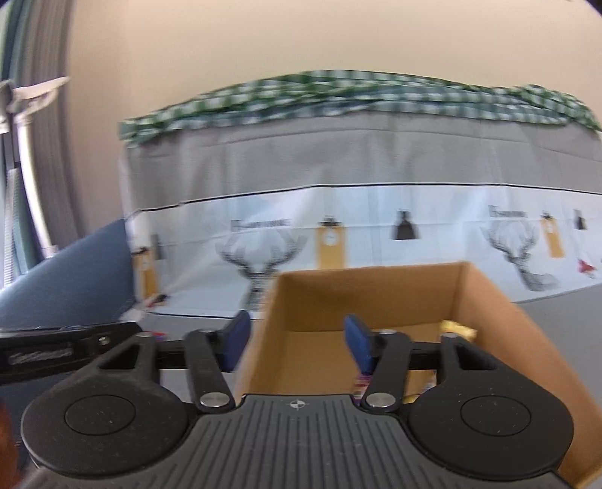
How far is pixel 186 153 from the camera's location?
1.957 feet

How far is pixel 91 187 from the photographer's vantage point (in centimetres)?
81.4

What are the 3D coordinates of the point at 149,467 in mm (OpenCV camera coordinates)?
(-26, 38, 33)

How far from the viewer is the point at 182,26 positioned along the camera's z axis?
0.618 m

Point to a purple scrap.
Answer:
(361, 383)

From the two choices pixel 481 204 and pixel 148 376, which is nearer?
pixel 148 376

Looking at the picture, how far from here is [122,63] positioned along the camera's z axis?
0.653 metres

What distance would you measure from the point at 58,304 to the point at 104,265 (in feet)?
0.479

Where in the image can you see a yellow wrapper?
[456, 328]

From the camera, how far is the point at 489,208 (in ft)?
1.820

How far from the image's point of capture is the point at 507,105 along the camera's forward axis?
1.765 feet

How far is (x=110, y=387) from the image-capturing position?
0.052 meters

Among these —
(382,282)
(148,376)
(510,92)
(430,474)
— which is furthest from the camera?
(510,92)

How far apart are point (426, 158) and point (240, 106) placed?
434 millimetres

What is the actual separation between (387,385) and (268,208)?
565mm

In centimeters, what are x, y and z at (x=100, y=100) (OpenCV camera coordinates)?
(-69.7, -53.3, 69.9)

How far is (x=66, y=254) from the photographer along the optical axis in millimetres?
408

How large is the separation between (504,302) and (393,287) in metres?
0.156

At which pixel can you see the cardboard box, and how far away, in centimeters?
(379, 301), 37.9 centimeters

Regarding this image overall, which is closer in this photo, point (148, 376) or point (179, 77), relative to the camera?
point (148, 376)
